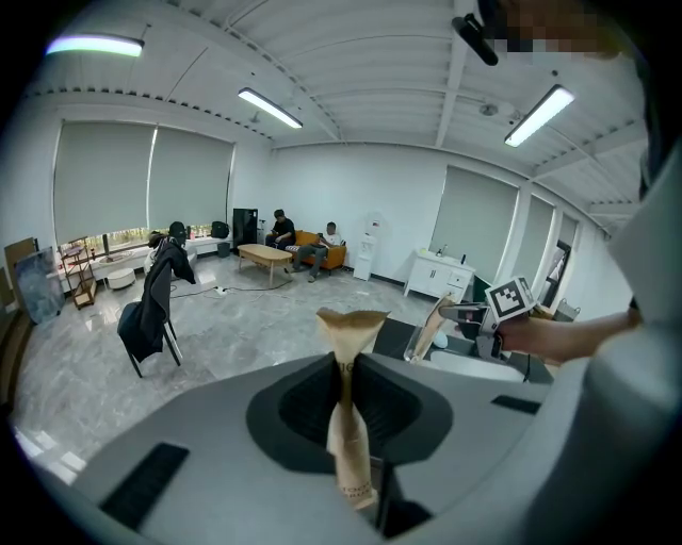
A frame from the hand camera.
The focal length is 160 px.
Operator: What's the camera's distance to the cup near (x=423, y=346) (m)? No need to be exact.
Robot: approximately 0.4 m
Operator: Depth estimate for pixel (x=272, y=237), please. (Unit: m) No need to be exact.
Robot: approximately 3.2 m
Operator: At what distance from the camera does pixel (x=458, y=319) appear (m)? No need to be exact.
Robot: approximately 0.3 m
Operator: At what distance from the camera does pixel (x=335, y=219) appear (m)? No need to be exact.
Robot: approximately 3.3 m
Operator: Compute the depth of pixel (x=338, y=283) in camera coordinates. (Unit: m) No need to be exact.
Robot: approximately 2.7 m
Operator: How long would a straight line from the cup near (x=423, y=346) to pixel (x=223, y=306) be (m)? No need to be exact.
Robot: approximately 2.0 m
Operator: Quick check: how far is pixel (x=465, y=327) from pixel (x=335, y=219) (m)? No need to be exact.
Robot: approximately 3.3 m
